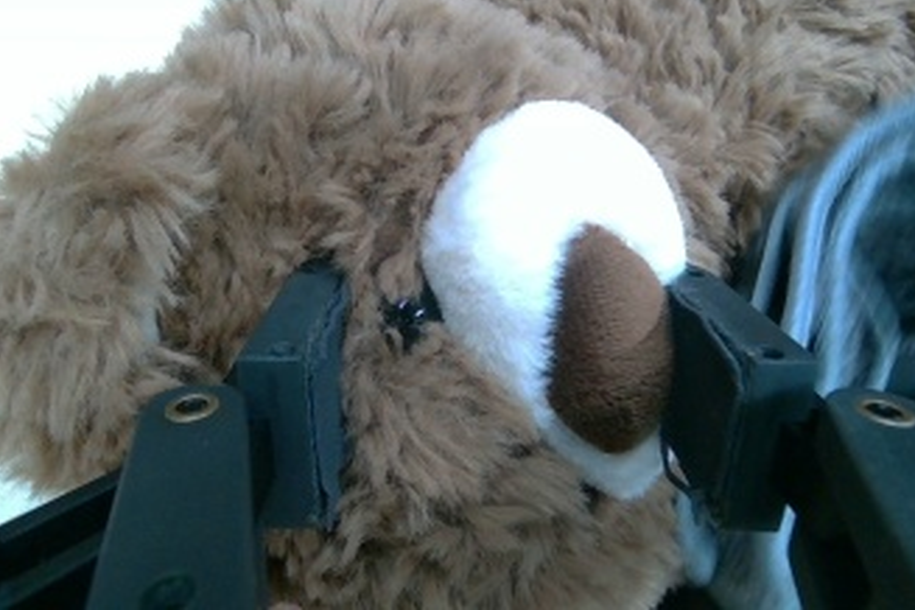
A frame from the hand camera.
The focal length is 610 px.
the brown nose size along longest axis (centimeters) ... 3.5
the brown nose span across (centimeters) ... 1.9
